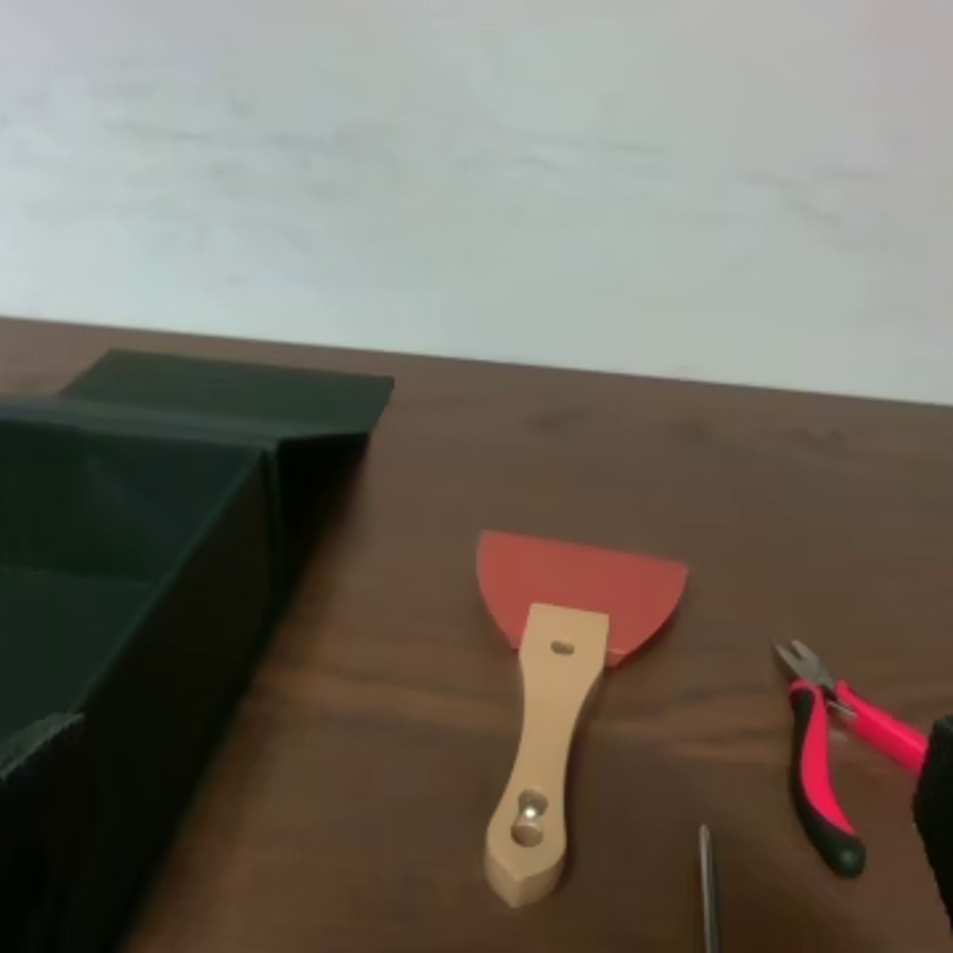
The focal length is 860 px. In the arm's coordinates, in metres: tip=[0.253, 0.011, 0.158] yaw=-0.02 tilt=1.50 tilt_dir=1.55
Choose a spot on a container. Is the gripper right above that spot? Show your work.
Container: at (207, 596)
Spot straight below the gripper: below the image
Gap right in the image ~ -0.096 m
Gap up in the image ~ 0.164 m
Image right, in the arm's axes = (cos(yaw), sin(yaw)) = (cos(-0.02), sin(-0.02)) = (1.000, -0.020)
Image up, in the arm's axes = (-sin(yaw), cos(yaw)) = (0.020, 1.000)
Move = gap right * image right + gap up * image up = -0.096 * (1.000, -0.020) + 0.164 * (0.020, 1.000) = (-0.093, 0.166) m
New position = tip + move = (0.253, 0.011) + (-0.093, 0.166) = (0.160, 0.177) m
Length of the move = sqrt((-0.093)**2 + 0.166**2) = 0.190 m
Lined up (within 0.02 m)? 0.190 >= 0.02, so no
